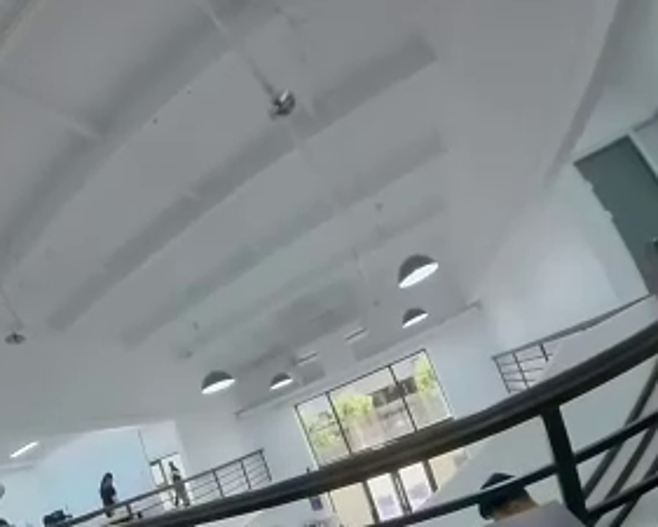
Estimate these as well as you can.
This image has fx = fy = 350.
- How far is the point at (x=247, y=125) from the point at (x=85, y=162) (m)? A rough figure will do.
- Around 1.7 m.
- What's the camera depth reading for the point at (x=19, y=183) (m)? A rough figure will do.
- Around 2.5 m.
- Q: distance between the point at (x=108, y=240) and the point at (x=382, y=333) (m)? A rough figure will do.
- Around 6.3 m.
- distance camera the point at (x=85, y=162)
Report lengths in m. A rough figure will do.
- Around 2.7 m.
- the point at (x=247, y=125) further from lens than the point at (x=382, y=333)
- Nope.
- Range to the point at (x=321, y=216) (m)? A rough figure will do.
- Around 5.6 m.
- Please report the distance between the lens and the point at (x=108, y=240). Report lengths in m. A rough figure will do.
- Around 3.8 m.
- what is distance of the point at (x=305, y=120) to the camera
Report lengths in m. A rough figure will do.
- Around 4.1 m.
